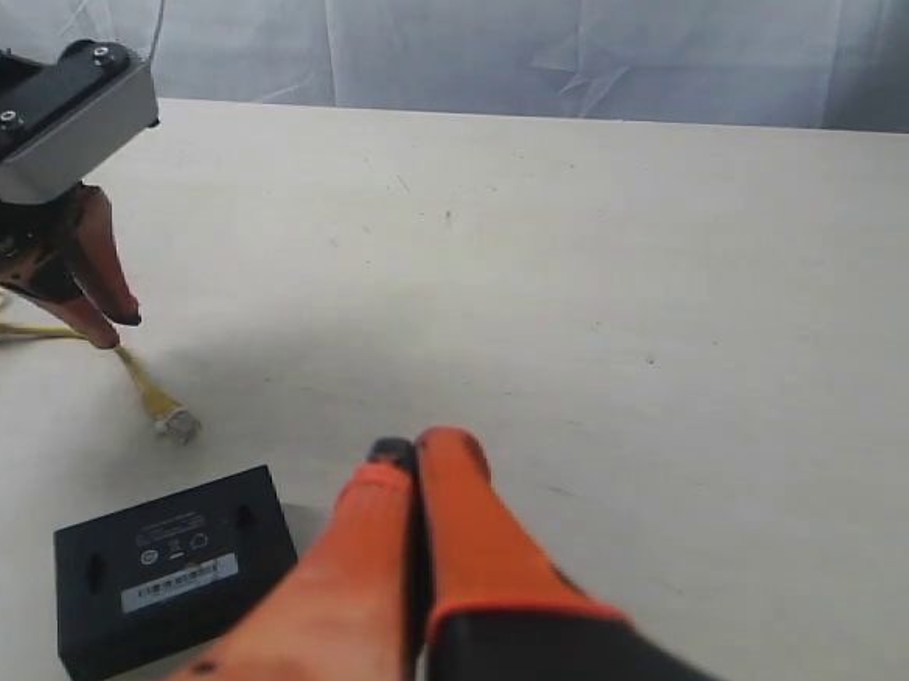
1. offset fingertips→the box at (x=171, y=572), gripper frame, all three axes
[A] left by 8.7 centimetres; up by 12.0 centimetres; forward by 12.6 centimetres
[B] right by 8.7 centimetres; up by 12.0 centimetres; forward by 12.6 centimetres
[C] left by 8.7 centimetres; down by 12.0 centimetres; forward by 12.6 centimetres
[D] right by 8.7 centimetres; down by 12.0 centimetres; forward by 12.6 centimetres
C
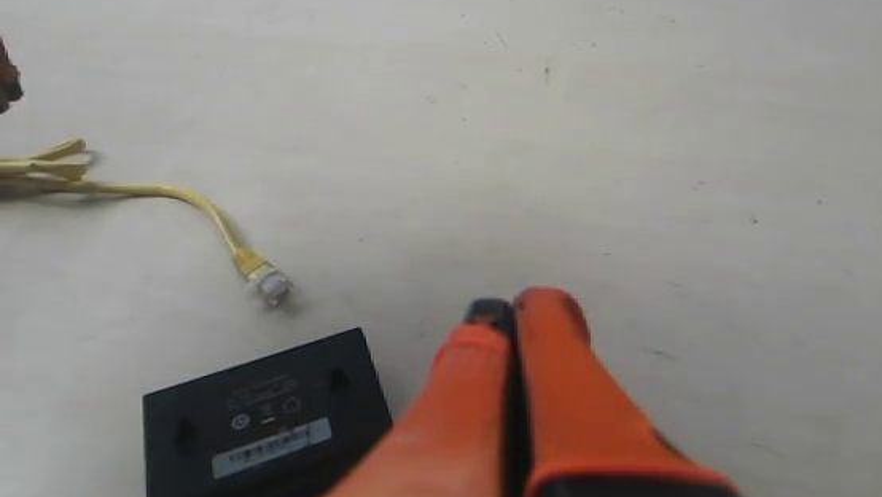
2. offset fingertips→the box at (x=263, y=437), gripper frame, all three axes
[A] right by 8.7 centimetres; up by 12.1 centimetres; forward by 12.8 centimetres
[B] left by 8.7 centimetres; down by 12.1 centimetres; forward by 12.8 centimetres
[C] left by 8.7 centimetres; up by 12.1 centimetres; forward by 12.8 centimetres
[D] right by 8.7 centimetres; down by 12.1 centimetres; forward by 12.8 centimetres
B
